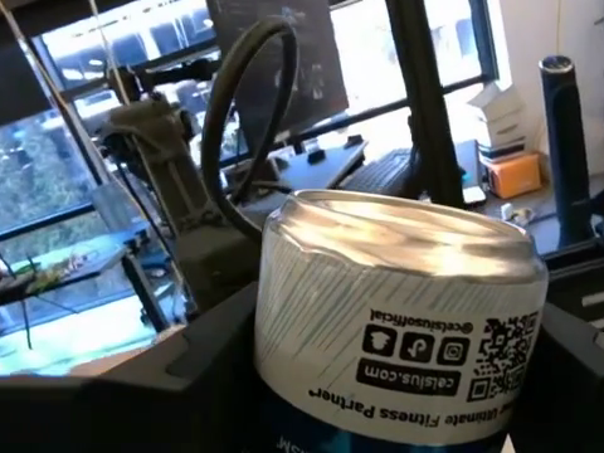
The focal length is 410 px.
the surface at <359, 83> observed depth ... 124in
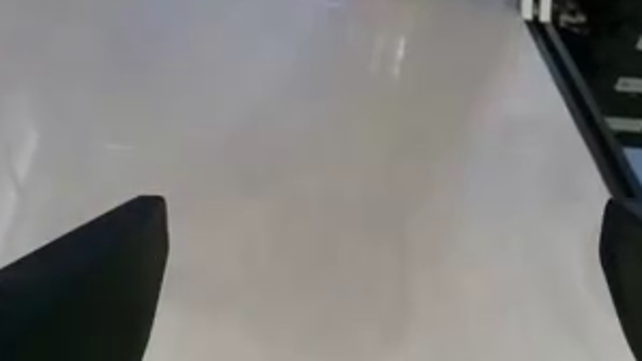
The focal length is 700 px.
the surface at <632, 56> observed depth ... 22in
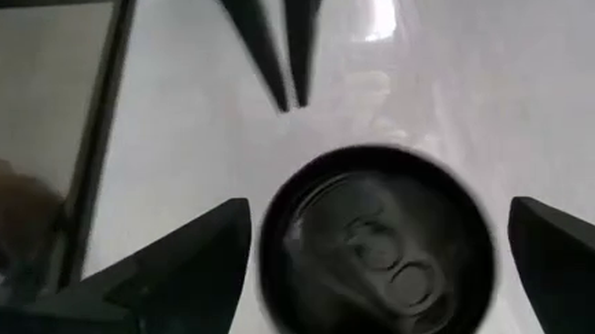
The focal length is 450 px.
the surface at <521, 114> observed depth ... 11in
